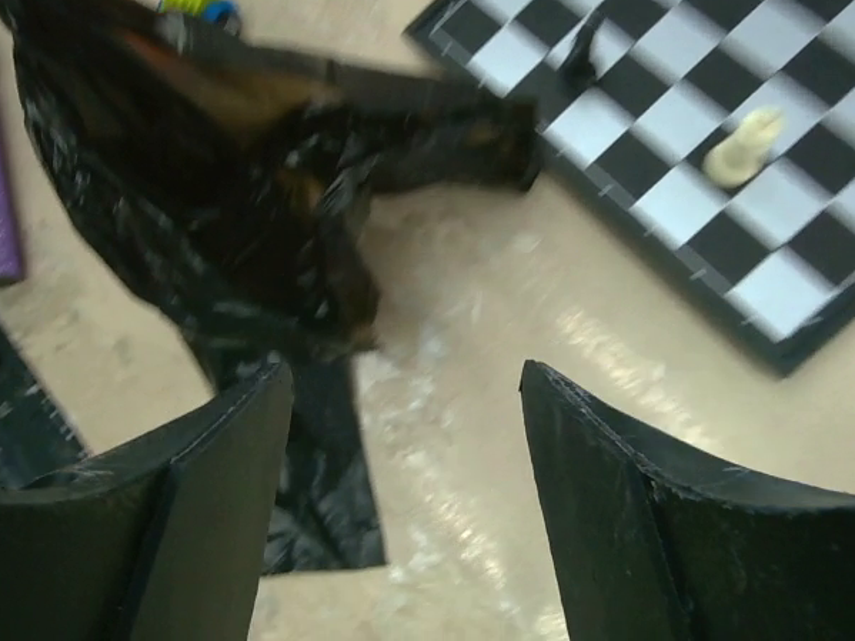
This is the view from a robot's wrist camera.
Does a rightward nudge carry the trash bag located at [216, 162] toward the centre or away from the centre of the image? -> Toward the centre.
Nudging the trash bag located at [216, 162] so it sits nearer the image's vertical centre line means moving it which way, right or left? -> Right.
